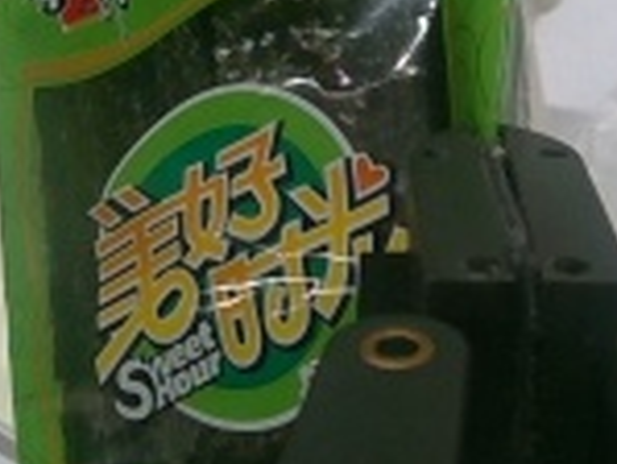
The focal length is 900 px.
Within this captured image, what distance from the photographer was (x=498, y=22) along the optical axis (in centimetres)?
12.1

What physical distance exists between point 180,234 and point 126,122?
0.086 feet

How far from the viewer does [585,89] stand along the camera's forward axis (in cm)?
34.4

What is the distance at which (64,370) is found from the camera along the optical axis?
0.561 feet

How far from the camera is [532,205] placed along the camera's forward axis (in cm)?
9.0

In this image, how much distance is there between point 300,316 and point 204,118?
40 millimetres

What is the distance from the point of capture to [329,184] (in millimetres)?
134

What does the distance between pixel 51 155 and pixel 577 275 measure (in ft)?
0.401

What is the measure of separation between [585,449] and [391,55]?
69 millimetres

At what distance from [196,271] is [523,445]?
3.13 inches

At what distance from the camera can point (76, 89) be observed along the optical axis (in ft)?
0.565

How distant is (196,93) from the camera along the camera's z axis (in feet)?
0.511

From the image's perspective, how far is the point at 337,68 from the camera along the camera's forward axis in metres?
0.136

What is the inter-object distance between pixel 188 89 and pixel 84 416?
6.0cm

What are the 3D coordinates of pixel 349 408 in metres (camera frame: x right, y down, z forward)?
(0.003, 0.012, 0.066)

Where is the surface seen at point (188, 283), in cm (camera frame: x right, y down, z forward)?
(-1.9, 0.8, 15.1)

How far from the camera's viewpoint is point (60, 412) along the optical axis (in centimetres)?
17.1

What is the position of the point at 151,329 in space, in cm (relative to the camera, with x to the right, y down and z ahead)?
(-2.6, 1.6, 15.6)
